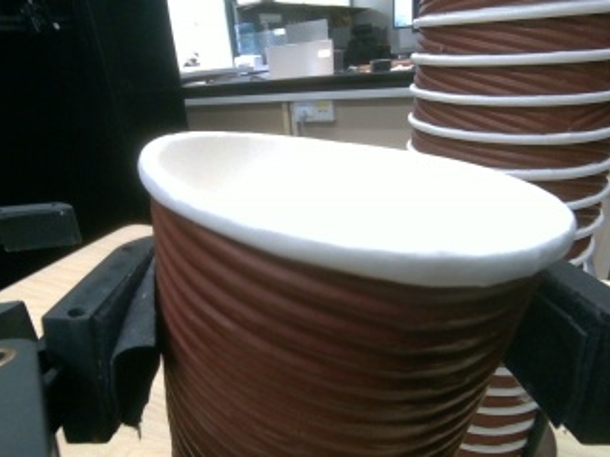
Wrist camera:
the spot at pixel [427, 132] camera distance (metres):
0.181
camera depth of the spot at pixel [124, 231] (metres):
0.666
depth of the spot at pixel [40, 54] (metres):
1.138
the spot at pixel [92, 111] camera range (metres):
1.292
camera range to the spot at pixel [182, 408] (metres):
0.070
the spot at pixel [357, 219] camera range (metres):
0.119
